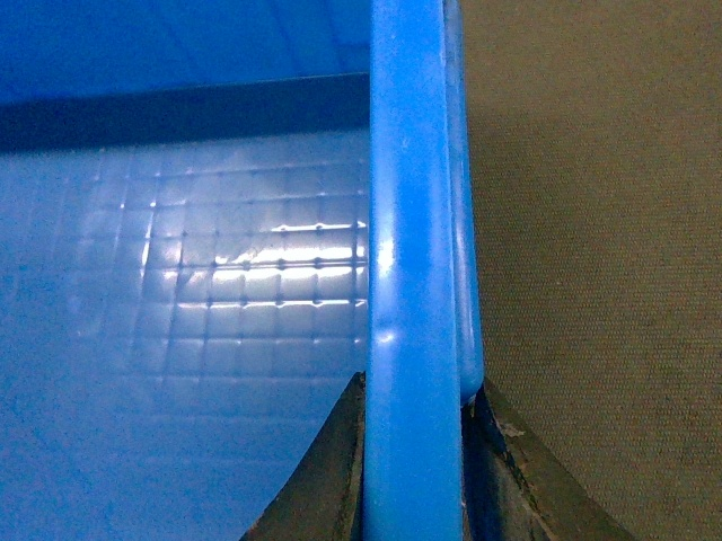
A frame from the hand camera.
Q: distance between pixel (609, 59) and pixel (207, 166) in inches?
About 9.8 inches, straight-line.
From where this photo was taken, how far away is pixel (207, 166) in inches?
It's roughly 10.8 inches from the lens.
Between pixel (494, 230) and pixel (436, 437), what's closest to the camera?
Pixel (436, 437), it seems.
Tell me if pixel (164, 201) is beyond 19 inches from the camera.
No.
